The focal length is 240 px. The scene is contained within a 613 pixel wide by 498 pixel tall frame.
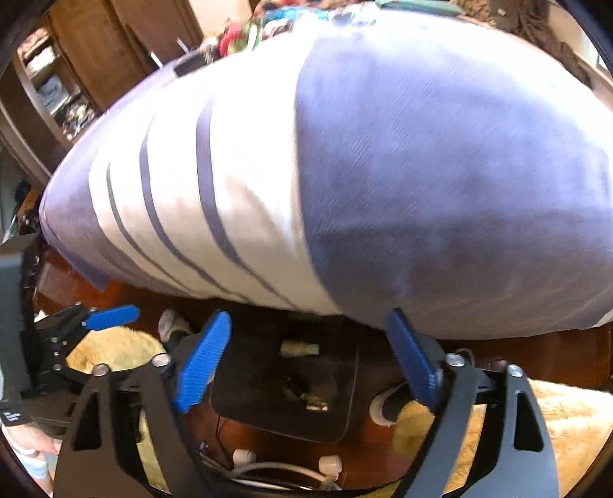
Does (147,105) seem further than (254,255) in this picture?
Yes

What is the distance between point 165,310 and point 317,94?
0.704m

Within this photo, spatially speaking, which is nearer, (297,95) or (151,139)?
(297,95)

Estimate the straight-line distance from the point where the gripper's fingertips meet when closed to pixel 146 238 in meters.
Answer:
0.127

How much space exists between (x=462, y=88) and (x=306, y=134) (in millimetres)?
72

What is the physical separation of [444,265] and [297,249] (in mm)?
66

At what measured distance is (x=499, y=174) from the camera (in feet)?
0.209

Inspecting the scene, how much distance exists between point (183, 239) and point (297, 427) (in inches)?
11.24

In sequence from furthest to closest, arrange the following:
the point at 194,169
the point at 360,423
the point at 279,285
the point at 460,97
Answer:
the point at 360,423
the point at 279,285
the point at 194,169
the point at 460,97

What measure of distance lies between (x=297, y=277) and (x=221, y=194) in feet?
0.190

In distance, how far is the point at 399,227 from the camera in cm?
8.5

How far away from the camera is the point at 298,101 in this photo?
0.083 meters

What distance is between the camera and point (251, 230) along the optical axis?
10.7 cm

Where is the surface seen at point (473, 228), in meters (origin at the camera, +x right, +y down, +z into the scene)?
(0.065, -0.009, 0.074)

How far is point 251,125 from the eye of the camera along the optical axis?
0.090 meters

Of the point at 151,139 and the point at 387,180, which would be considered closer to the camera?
the point at 387,180

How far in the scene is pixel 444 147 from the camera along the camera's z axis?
0.070 meters

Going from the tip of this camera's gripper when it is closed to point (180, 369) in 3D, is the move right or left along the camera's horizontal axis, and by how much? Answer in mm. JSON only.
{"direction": "left", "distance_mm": 48}

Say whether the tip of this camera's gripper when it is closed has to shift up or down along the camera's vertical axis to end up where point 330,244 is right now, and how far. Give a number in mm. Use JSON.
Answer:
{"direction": "up", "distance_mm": 40}

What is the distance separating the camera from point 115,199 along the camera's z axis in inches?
5.18

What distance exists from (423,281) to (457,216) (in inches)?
1.40

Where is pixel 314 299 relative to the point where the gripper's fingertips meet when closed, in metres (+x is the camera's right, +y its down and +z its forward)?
(0.005, -0.006, 0.023)

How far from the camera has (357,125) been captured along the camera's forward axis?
7.8 cm

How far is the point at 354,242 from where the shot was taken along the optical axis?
0.095 m

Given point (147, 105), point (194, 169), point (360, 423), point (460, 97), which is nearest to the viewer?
point (460, 97)

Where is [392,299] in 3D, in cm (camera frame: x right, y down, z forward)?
(4.5, 2.5, 11.6)

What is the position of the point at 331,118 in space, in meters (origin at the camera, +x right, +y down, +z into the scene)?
(0.010, -0.051, 0.080)
